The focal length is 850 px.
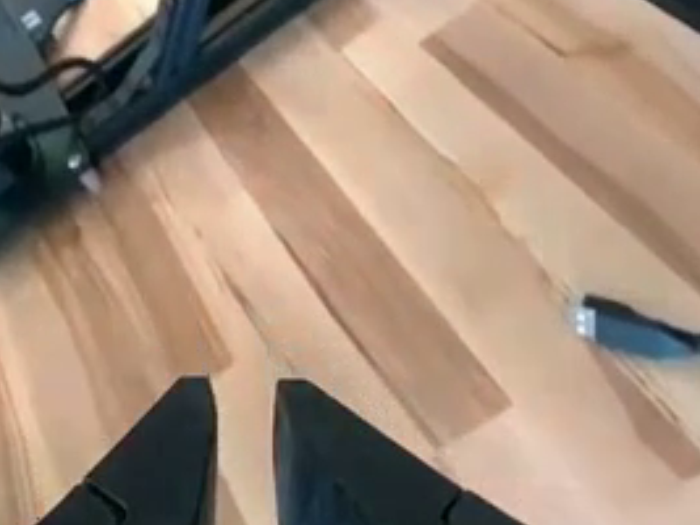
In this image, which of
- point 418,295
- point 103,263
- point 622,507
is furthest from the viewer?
point 103,263

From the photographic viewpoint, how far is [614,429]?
14.60 inches

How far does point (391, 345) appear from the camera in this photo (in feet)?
1.387

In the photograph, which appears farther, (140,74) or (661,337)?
(140,74)

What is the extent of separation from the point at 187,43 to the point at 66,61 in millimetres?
108

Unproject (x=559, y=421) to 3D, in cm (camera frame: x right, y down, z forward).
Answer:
(8.5, 6.7, 37.9)

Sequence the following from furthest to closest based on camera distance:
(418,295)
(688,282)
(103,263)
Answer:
(103,263) > (418,295) > (688,282)

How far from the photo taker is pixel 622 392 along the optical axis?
1.238 feet

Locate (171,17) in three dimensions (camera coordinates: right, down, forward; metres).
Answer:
(-0.114, -0.156, 0.533)

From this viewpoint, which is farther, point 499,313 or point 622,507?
point 499,313

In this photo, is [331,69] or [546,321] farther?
[331,69]

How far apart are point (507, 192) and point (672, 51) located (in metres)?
0.106

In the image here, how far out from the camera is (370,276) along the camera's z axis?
44.7 cm

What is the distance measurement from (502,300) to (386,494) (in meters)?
0.348

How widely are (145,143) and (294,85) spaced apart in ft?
0.354

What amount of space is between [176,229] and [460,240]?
172mm

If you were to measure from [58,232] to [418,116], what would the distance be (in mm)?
243

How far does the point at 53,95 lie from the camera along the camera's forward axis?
575 mm

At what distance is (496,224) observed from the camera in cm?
43.9

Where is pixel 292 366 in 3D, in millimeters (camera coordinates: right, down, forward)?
(-30, 53, 434)

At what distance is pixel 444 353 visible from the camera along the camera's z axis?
412 millimetres

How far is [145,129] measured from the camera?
568 millimetres

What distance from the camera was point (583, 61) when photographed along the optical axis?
474mm
